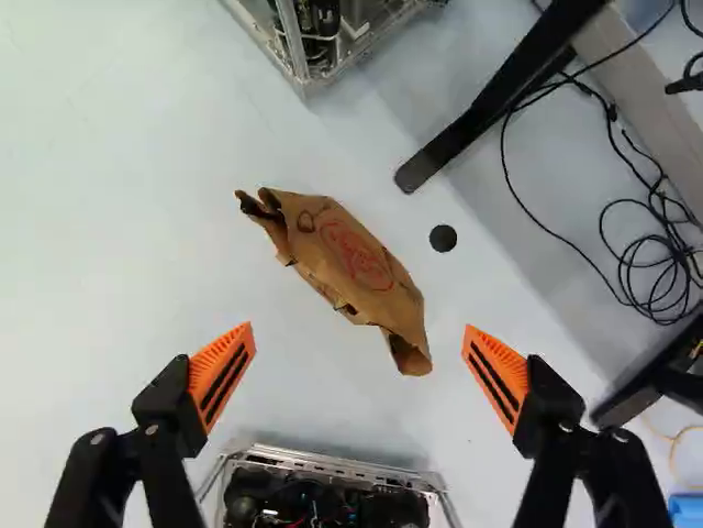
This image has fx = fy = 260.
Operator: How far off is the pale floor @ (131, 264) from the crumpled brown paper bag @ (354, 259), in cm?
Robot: 58.7
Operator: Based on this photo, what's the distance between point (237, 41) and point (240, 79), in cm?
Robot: 9.6
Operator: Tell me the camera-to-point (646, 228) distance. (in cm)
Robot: 72.7
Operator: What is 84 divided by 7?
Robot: 84 divided by 7 is 12.
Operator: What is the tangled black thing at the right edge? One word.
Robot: Cable
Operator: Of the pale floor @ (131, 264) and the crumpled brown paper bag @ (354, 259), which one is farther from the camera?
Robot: pale floor
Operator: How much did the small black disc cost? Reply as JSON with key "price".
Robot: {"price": "can't tell from the photo"}
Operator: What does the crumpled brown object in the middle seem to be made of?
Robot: Brown paper
